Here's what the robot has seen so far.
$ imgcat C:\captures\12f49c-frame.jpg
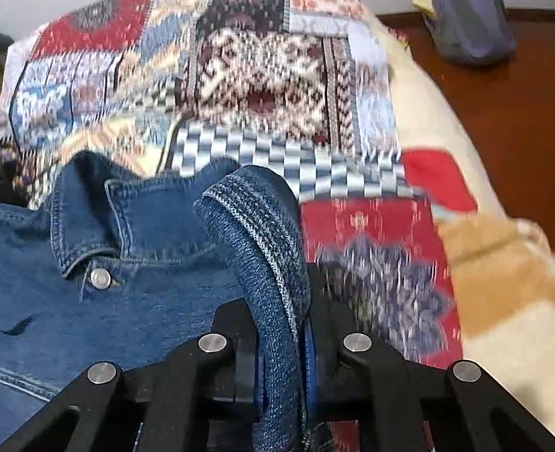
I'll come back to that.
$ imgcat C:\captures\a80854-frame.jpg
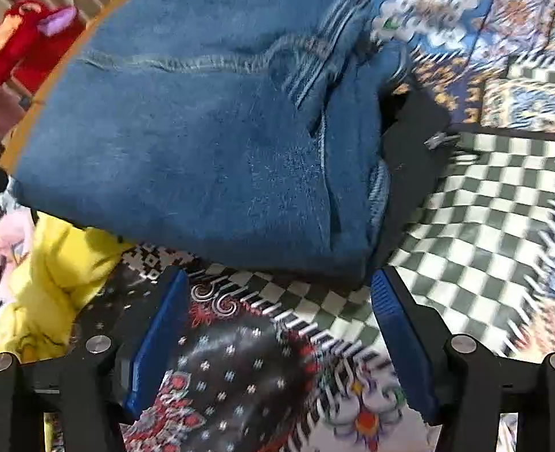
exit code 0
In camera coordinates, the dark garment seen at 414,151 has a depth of 0.175 metres.
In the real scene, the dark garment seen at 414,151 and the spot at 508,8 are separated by 0.261 metres, point to point.
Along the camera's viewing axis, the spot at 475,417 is 0.054 metres out.
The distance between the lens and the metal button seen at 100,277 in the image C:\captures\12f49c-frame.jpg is 0.204 metres.
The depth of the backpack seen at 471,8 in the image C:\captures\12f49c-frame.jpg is 0.936 metres.
